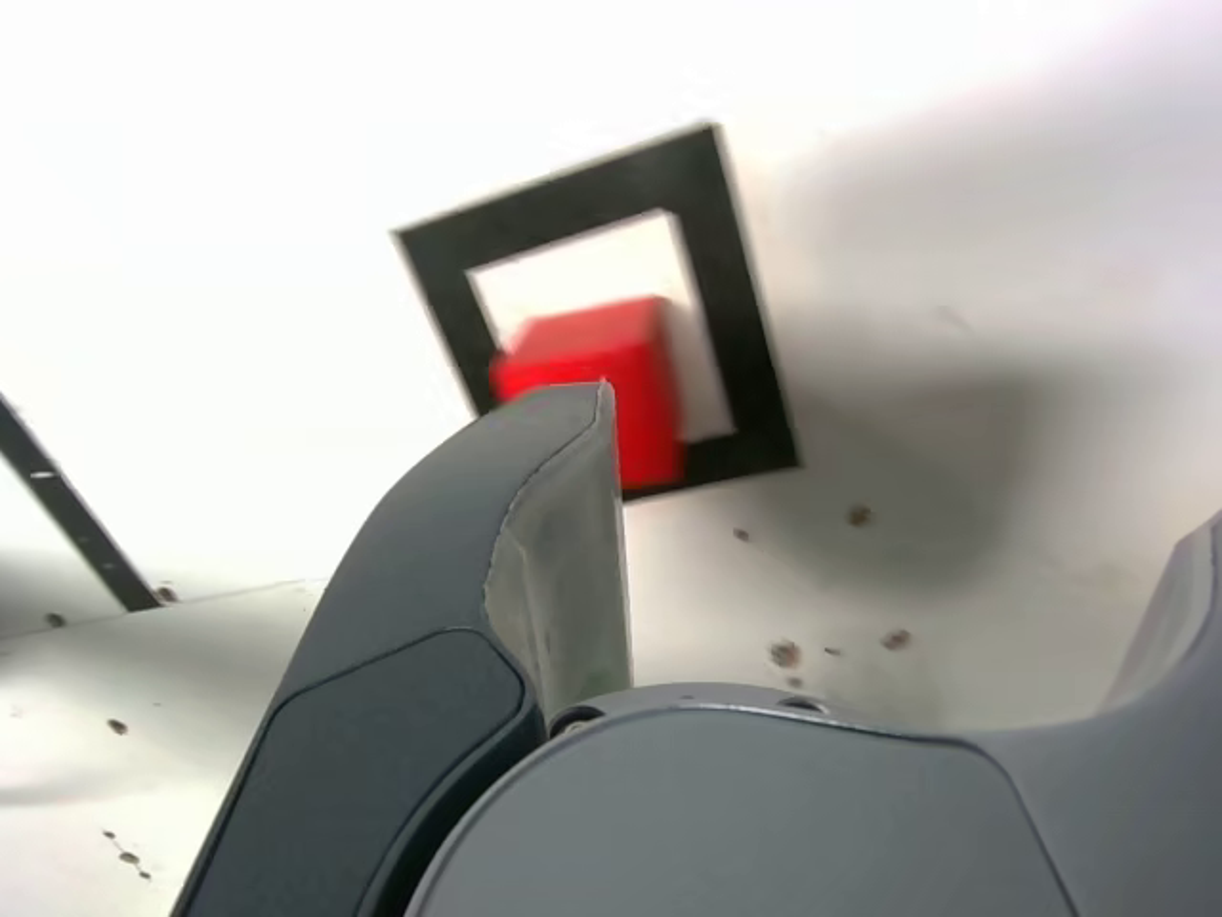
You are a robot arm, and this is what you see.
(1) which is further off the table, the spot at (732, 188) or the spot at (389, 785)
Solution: The spot at (389, 785).
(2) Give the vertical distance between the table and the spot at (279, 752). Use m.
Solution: ~0.172m.
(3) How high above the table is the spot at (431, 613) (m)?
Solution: ~0.156m.
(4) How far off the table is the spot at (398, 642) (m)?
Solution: ~0.160m.
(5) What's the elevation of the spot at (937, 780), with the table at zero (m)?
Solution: ~0.173m.
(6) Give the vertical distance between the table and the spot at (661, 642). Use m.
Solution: ~0.000m.
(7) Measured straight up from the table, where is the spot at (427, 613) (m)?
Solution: ~0.156m.
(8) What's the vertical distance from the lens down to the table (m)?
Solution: ~0.212m.
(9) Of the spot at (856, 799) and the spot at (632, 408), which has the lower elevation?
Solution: The spot at (632, 408).
